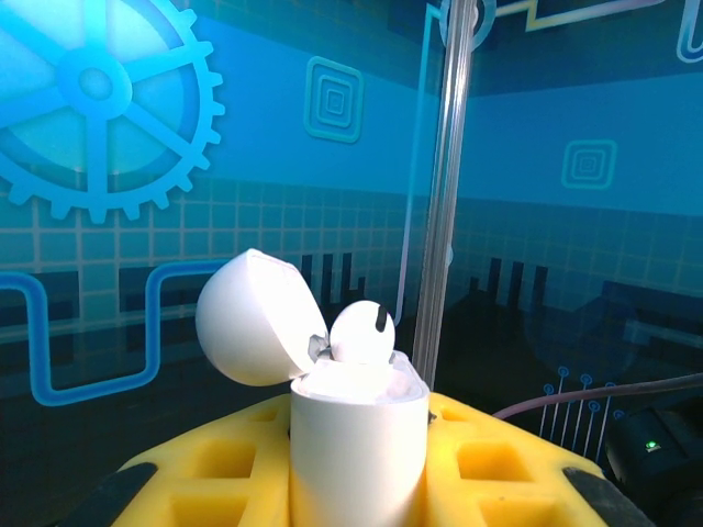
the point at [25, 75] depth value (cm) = 40.6
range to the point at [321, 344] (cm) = 8.0
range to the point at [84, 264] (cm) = 46.4
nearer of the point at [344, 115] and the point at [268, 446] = point at [268, 446]
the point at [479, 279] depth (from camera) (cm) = 82.2
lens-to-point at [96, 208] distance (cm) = 46.4
